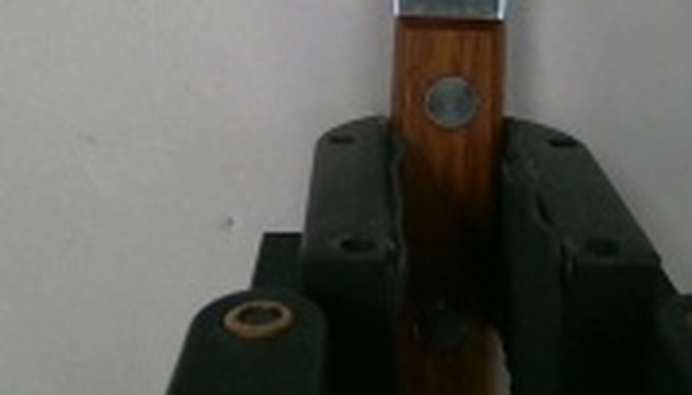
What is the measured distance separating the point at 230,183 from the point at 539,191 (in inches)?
1.86

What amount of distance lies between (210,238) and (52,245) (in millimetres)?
21

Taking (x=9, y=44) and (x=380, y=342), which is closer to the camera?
(x=380, y=342)

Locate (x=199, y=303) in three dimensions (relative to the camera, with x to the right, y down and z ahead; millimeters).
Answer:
(-19, 14, 113)

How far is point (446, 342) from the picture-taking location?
3.36 inches

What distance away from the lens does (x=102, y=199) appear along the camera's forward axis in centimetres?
11.1

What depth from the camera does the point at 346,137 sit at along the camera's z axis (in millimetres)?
93

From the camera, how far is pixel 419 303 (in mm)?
85

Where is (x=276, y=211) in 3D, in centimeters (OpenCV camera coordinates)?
(-0.9, 0.2, 11.1)

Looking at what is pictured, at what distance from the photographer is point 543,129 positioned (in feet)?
0.341

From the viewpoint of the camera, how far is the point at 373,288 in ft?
0.224

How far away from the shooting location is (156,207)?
111 millimetres

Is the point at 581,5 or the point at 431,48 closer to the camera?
the point at 431,48

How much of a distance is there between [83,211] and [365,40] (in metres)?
0.043

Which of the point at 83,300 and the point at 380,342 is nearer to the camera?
the point at 380,342

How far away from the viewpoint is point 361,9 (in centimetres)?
10.7

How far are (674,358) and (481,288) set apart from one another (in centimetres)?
2.6

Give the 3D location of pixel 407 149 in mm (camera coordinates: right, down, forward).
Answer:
(6, -5, 85)

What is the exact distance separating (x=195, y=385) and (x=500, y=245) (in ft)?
0.120

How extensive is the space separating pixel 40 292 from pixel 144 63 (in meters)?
0.033

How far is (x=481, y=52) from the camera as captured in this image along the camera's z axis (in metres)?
0.082
